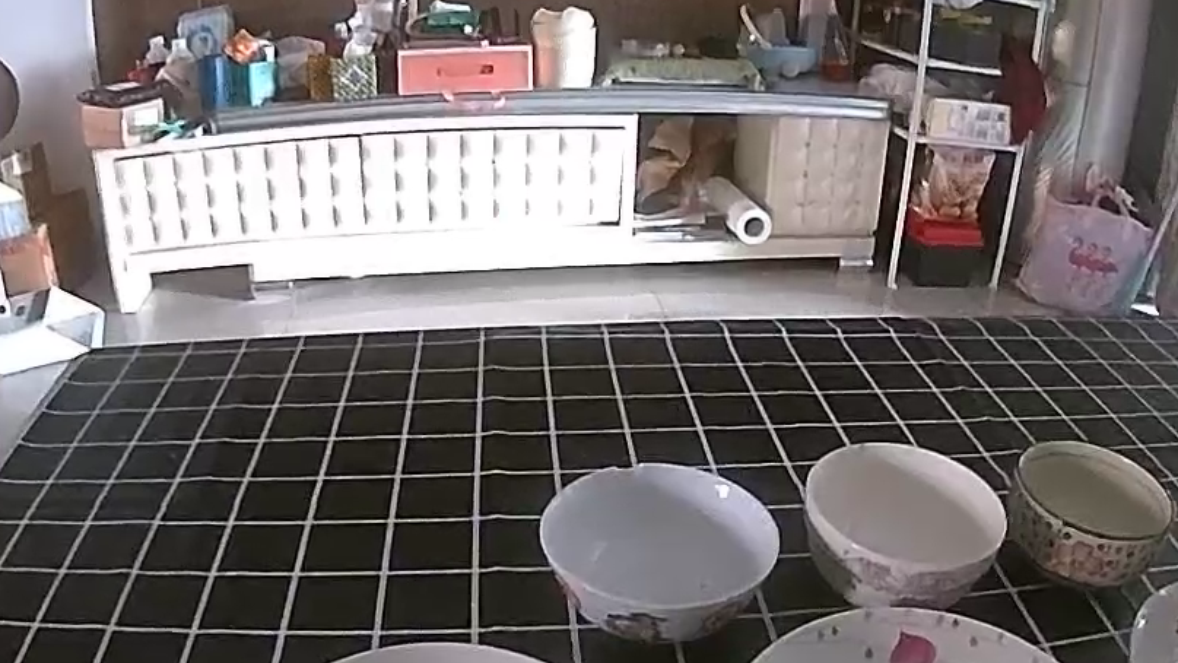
Reply with right or left: which side of the cream bowl located at (x=905, y=524) is the white bowl located at (x=660, y=543) on in the image?

Left.

Is the white bowl located at (x=660, y=543) wider than a width of 5 centimeters?

Yes.

